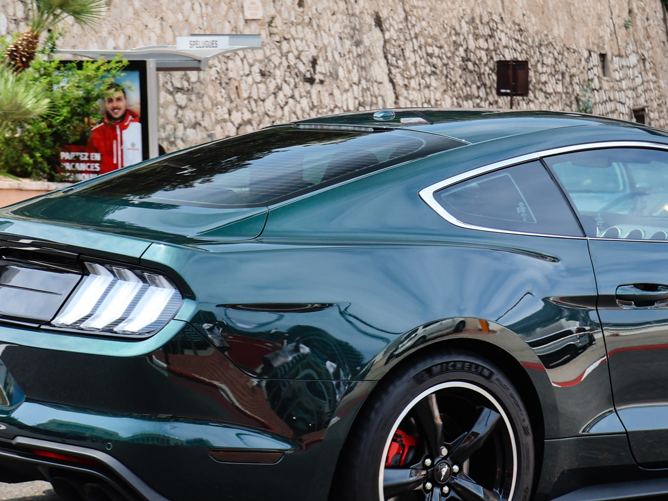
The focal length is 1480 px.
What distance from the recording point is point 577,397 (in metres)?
4.71

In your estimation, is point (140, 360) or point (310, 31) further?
point (310, 31)

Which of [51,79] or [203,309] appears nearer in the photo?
[203,309]

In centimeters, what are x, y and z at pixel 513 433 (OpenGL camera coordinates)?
(55, -56, -456)

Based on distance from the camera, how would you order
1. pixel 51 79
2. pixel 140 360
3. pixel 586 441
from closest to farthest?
pixel 140 360 < pixel 586 441 < pixel 51 79

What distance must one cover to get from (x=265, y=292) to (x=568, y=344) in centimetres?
108

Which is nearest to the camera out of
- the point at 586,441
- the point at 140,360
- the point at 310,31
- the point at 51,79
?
the point at 140,360

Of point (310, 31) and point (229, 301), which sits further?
point (310, 31)

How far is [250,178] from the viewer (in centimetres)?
480

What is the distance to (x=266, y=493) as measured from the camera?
413 centimetres

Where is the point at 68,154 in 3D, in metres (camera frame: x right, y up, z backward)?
(-2.80, 1.01, -15.65)

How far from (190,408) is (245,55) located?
21.6m

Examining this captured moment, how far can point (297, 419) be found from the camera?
413 centimetres

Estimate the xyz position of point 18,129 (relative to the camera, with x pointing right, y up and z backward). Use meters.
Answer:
(-3.26, 1.25, -15.30)

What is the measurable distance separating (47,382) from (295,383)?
692 millimetres

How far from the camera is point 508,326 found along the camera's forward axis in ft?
14.8

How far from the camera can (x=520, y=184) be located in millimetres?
4891

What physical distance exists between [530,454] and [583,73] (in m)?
34.7

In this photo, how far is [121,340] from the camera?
4083 millimetres

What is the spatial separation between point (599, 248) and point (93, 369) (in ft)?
5.81

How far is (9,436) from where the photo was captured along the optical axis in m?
4.17

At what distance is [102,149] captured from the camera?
1564 cm

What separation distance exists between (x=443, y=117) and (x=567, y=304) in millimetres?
1018
